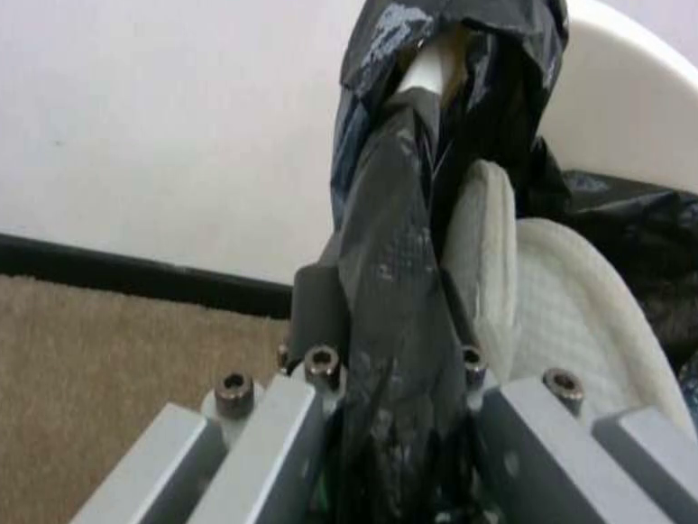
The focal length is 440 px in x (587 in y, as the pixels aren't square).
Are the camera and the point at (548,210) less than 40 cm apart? yes
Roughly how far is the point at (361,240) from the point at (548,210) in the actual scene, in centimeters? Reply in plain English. Taking depth into account, the point at (361,240) and the point at (548,210) are 11 cm apart.
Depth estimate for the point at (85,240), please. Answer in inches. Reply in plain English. Measured from the camera, the point at (85,240) is 21 in away.
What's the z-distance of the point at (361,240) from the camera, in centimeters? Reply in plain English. Along the camera's viewing axis, the point at (361,240) is 11 cm out.
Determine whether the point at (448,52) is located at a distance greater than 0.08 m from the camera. yes
